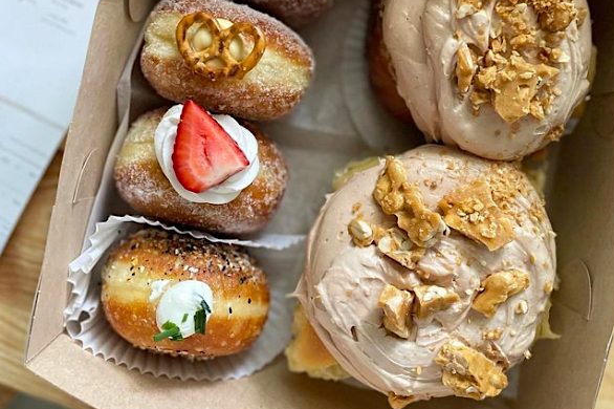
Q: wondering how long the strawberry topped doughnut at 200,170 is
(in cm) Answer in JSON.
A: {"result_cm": 7.2}
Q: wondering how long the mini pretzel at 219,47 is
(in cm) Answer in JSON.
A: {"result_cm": 3.6}
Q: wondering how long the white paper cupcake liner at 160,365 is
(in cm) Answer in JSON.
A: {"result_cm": 10.2}
